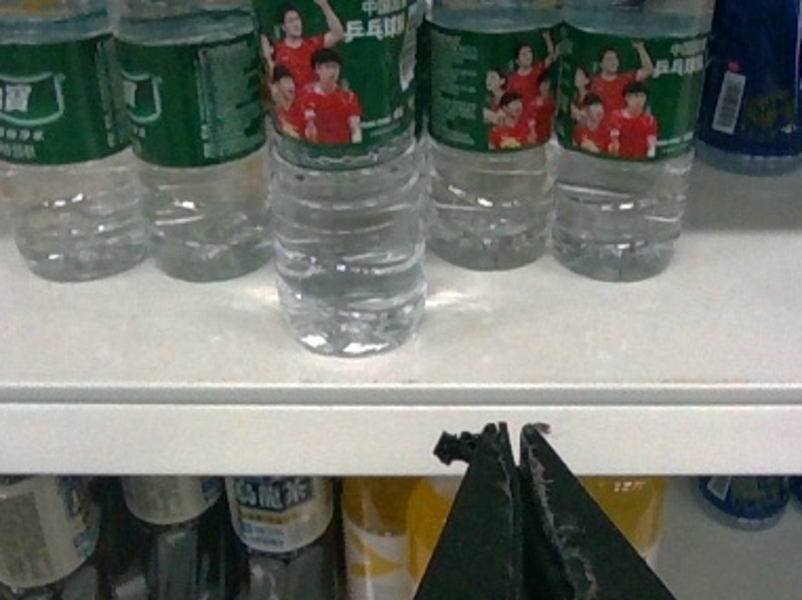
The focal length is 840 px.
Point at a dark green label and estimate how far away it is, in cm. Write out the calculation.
Location: (47, 95)
Endpoints: (45, 44), (55, 162)
Size in the image = sqrt((55 - 45)**2 + (162 - 44)**2) = 118 px
True size ~ 5.1 cm
Distance from the camera = focal length * true size / size in the image = 840 * 5.1 / 118 = 36.3 cm
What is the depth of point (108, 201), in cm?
39.2
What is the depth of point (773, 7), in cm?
47.3
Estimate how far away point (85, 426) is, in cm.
32.8
